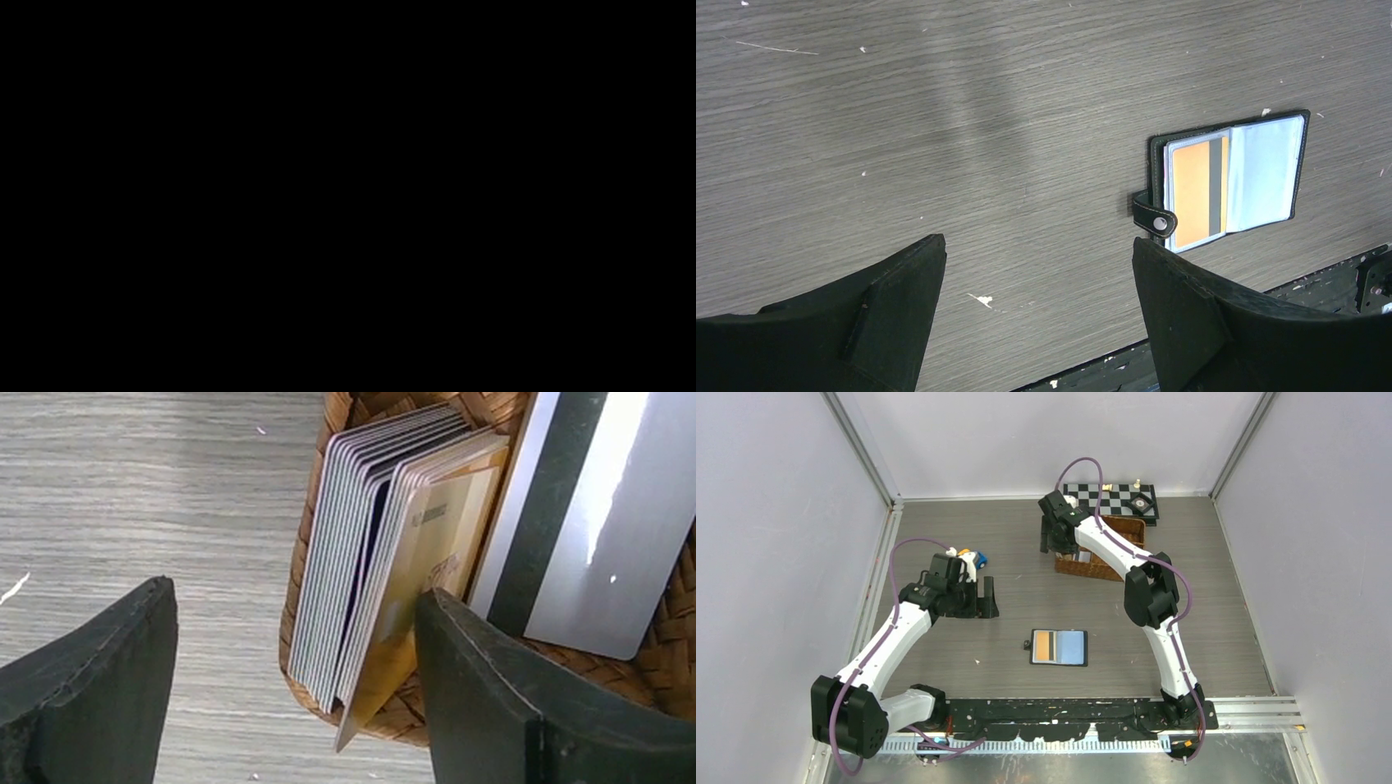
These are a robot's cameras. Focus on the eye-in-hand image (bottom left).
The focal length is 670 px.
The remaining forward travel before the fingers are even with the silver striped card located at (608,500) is 0.046 m.
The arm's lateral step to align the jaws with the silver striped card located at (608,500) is 0.089 m right.
